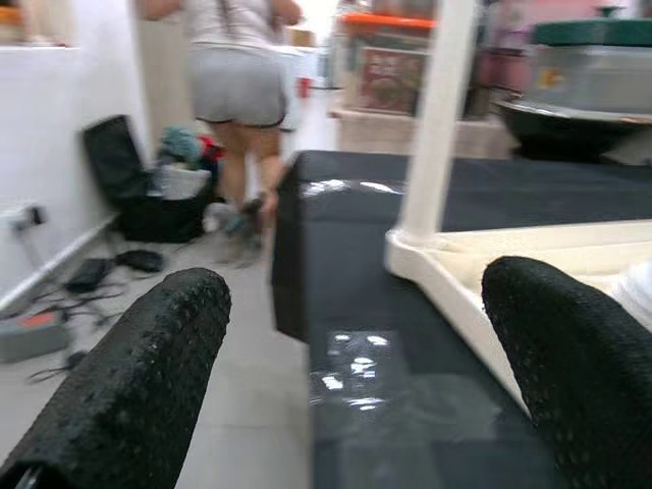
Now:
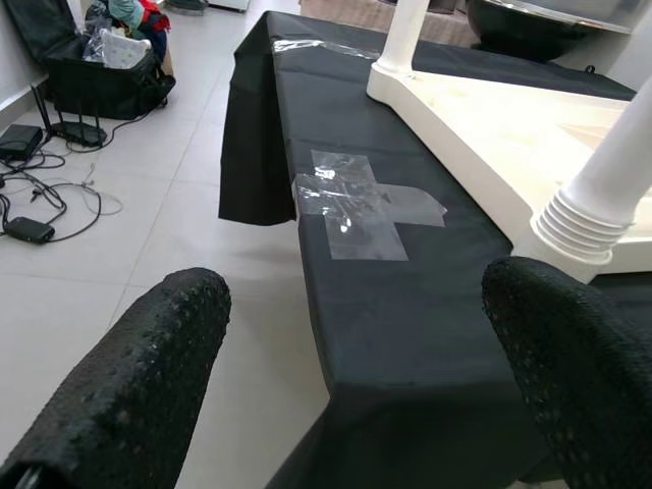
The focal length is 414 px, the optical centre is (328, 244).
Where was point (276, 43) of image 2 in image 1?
[304, 188]
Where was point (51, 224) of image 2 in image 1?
hidden
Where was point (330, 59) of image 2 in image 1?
[359, 198]
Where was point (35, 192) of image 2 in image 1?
[96, 323]
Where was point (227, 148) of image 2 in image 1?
[270, 276]
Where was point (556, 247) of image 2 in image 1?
out of view
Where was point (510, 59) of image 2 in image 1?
[555, 165]
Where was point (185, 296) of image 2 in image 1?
on the gripper
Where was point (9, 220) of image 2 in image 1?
[71, 354]
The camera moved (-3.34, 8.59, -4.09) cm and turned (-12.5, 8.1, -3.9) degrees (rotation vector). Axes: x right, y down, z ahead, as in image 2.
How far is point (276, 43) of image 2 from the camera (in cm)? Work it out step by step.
In image 1: (304, 188)
Lens distortion: small
Corrected for the turn = (304, 188) rotated by (12.5, -8.1, 3.9) degrees = (249, 86)
Shift in y = 86 - 43 = 43 px
Pixels from centre = 86 - 244 = -158 px
Depth = (focal length * move down - pixels from centre * move ahead) / shift = (414 * 8.59 - (-158) * (-4.09)) / 43 = (3556.26 - 646.22) / 43 = 2910.04 / 43 = 67.7 cm
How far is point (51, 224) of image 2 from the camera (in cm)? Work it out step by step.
In image 1: hidden, so can't triangulate
Depth by eye: about 130.6 cm
